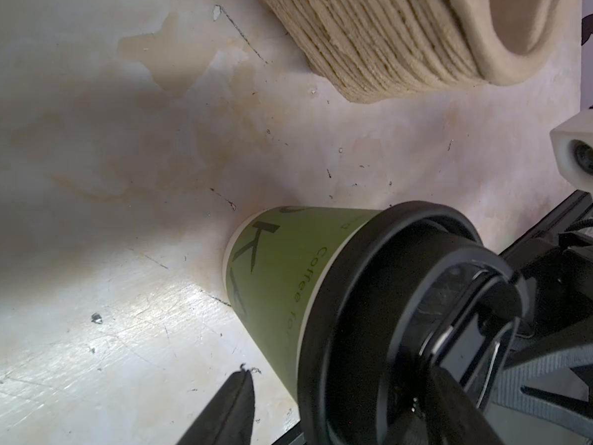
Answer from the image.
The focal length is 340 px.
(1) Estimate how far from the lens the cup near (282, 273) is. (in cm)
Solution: The camera is 12.3 cm from the cup near (282, 273).
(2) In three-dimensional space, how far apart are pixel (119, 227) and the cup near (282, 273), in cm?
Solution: About 8.3 cm.
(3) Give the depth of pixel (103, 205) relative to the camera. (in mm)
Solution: That's 155 mm.
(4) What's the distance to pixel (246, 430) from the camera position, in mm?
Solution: Close to 96 mm.
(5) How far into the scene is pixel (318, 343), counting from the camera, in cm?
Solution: 9.1 cm, roughly.
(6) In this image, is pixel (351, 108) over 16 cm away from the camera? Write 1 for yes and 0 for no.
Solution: 1
